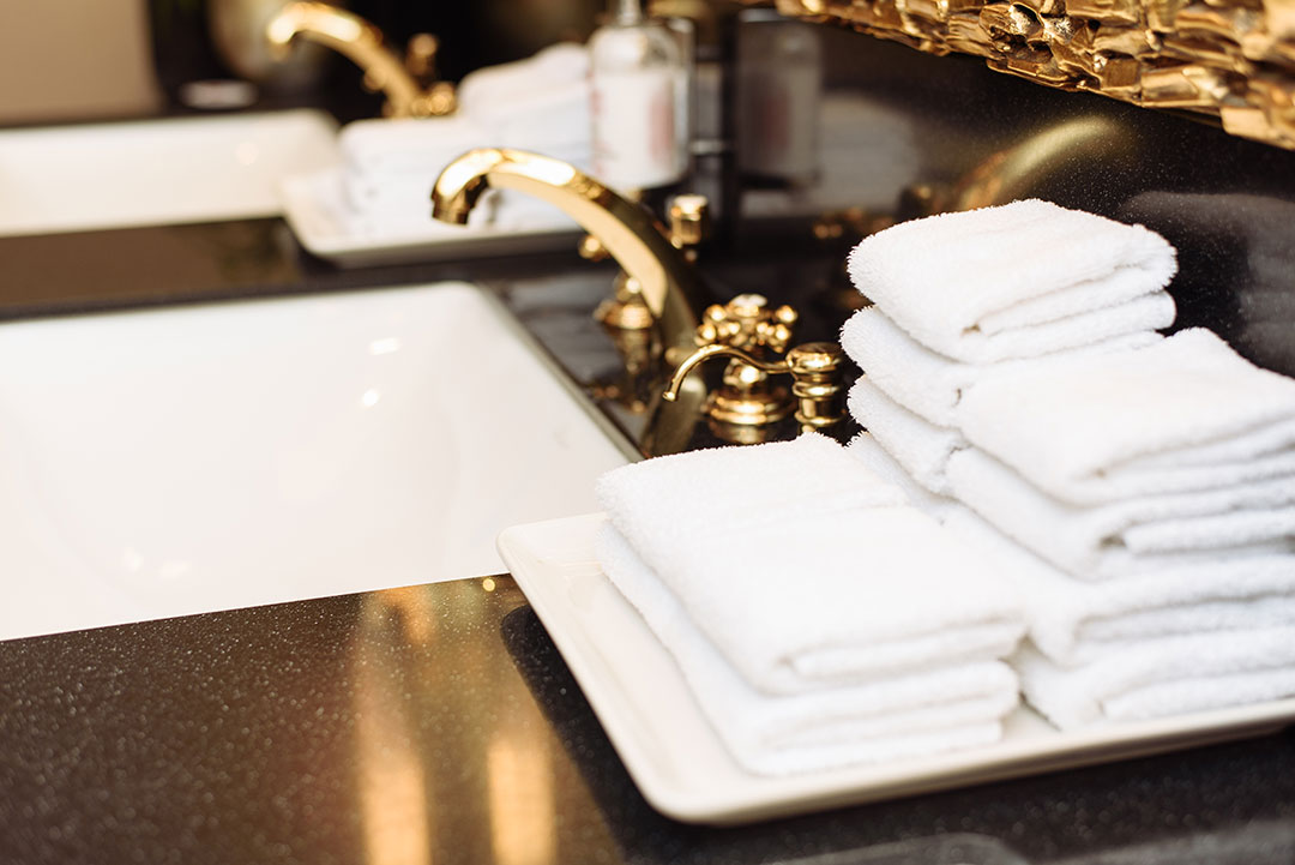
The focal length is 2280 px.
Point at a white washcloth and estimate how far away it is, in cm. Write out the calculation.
Location: (806, 569)
Edges: (596, 491), (1016, 638)
Size in the image = sqrt((1016 - 596)**2 + (638 - 491)**2) = 445 px
Physical size ~ 15.9 cm
Depth = focal length * physical size / size in the image = 2280 * 15.9 / 445 = 81.5 cm
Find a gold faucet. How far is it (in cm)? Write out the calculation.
Location: (595, 217)
Edges: (465, 152), (700, 298)
Size in the image = sqrt((700 - 465)**2 + (298 - 152)**2) = 277 px
Physical size ~ 14.0 cm
Depth = focal length * physical size / size in the image = 2280 * 14.0 / 277 = 115.2 cm
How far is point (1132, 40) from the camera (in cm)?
90.8
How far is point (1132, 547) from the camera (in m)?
0.811
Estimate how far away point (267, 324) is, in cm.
132.3
